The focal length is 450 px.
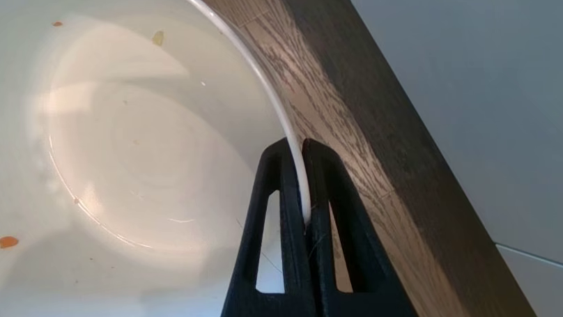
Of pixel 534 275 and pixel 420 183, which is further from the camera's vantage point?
pixel 420 183

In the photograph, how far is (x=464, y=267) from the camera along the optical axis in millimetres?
663

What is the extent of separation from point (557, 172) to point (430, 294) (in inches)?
14.34

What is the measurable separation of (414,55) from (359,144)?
0.668ft

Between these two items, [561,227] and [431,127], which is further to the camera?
[431,127]

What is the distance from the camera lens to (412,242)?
2.157 feet

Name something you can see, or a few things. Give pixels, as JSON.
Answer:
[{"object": "white dish", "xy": [81, 154]}]

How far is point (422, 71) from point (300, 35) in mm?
232

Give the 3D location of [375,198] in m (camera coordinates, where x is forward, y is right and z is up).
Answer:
(0.653, 0.134, -0.058)

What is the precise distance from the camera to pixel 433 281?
0.660 meters

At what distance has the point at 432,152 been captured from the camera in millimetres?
660

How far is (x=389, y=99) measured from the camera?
65.9 cm

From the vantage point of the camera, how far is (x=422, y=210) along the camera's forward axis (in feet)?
2.161

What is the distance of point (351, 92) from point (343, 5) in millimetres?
127

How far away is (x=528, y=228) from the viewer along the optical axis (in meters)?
0.441

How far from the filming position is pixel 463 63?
15.30 inches

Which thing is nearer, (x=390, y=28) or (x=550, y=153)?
(x=550, y=153)

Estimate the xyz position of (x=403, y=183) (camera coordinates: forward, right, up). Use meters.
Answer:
(0.657, 0.175, -0.037)
